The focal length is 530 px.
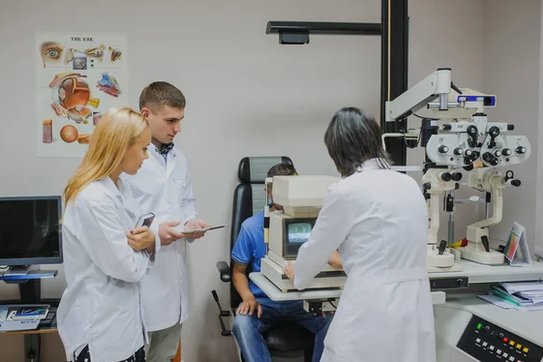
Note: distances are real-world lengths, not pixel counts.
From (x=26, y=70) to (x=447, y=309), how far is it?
8.19 feet

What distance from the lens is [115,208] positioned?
1.58 meters

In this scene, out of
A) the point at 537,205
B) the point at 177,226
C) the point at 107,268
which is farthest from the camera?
the point at 537,205

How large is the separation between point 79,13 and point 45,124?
65 cm

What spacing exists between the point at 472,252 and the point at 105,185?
1613 mm

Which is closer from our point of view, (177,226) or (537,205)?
(177,226)

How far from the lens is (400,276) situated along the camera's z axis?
1658 mm

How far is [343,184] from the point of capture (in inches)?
65.5

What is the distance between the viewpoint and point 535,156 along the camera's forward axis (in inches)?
115

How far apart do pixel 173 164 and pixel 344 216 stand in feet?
3.01

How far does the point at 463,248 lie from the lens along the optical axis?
2458mm

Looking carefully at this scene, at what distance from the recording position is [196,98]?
10.1 ft

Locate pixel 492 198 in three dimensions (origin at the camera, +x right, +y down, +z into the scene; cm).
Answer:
(99, 8, 238)

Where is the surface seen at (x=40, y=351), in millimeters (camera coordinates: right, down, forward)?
(-1304, 963, 2959)

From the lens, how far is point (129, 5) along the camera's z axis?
2.99 metres

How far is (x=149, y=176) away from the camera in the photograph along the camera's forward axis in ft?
6.95

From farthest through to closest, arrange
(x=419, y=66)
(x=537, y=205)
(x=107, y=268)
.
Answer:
1. (x=419, y=66)
2. (x=537, y=205)
3. (x=107, y=268)

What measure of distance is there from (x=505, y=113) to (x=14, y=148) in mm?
2866

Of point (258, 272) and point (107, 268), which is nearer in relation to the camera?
point (107, 268)

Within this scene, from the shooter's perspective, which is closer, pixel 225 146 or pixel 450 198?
pixel 450 198

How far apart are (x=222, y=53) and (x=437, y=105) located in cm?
137

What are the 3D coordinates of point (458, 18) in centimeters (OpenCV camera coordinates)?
(120, -104, 341)

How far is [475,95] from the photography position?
227 centimetres
